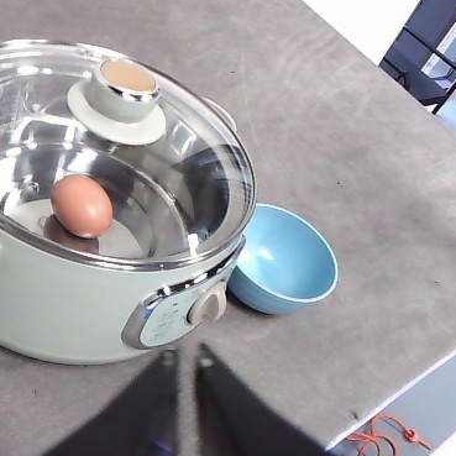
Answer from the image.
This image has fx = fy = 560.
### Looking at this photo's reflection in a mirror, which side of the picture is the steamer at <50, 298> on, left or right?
Right.

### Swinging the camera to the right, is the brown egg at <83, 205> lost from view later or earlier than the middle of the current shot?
Earlier.

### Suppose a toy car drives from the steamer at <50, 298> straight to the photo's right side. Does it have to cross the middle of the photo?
Yes.

